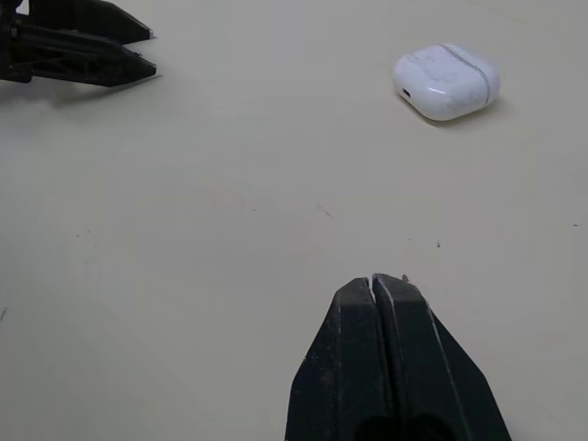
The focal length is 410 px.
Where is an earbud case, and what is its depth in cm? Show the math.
Position in the image: (445, 82)
Endpoints: (400, 97), (491, 65)
Apparent size = √((491 - 400)² + (97 - 65)²) = 96 px
Physical size ≈ 5.0 cm
Distance = focal length × physical size / apparent size = 410 × 5.0 / 96 = 21.4 cm
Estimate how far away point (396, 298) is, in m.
0.077
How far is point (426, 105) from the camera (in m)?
0.215
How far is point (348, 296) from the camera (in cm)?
8.1
